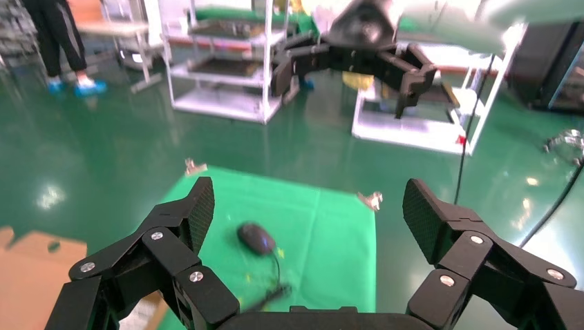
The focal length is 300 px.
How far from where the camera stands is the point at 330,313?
7.1cm

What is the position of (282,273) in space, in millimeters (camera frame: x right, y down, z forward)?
(-21, 233, 639)

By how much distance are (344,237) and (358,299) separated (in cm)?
16.3

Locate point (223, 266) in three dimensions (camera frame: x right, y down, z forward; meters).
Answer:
(-0.147, 0.219, 0.643)

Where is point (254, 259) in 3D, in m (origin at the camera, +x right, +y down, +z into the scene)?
(-0.083, 0.209, 0.663)

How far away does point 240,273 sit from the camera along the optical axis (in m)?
0.632

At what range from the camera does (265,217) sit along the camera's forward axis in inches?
30.33

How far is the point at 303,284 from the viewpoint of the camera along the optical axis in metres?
0.619

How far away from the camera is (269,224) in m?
0.751

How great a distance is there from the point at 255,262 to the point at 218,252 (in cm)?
8.8

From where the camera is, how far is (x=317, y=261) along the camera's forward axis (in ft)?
2.196

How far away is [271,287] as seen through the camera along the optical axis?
0.608m

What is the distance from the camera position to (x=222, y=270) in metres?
0.634

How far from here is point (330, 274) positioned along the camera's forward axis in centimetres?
64.5
